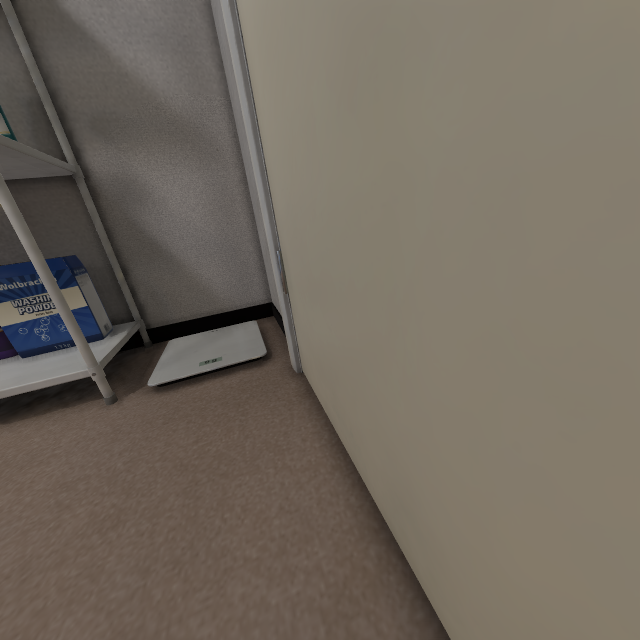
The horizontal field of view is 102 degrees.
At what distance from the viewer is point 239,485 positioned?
377 millimetres

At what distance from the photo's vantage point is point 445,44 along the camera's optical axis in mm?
99

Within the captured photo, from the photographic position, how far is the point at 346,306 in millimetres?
258

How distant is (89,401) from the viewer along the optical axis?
63.7cm

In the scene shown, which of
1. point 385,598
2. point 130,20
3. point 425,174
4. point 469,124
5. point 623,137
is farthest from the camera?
point 130,20

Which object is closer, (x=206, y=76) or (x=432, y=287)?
(x=432, y=287)

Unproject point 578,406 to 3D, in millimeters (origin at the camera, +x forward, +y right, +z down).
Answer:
(85, 85, 29)

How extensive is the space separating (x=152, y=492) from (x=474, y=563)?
426 millimetres

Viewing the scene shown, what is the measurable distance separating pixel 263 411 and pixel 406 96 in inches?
20.33

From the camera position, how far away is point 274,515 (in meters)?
0.332

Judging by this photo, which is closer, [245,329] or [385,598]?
[385,598]

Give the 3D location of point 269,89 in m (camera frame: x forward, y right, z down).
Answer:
(0.333, -0.065, -0.298)

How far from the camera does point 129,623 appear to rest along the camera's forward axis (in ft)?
0.836

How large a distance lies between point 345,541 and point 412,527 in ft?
0.347

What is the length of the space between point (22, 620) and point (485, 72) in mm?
568

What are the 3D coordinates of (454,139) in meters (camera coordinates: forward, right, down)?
(0.105, 0.055, -0.073)

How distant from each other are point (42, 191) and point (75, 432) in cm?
68.2

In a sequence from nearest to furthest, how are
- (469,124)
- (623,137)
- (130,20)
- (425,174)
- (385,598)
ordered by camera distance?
(623,137)
(469,124)
(425,174)
(385,598)
(130,20)

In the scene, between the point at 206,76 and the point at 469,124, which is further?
the point at 206,76

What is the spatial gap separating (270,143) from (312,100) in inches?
8.09

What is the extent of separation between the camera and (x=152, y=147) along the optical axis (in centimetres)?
77.4

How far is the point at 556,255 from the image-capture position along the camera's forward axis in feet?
0.266

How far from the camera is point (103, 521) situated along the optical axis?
0.353m
